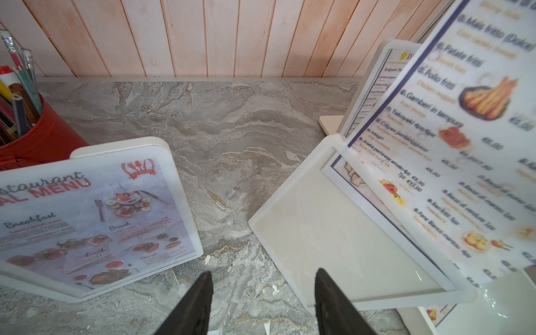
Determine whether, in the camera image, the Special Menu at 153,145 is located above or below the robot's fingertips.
above
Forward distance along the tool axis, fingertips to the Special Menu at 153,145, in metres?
0.065 metres
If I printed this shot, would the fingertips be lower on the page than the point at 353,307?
no
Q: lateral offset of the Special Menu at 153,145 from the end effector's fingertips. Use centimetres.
left by 7.8 centimetres
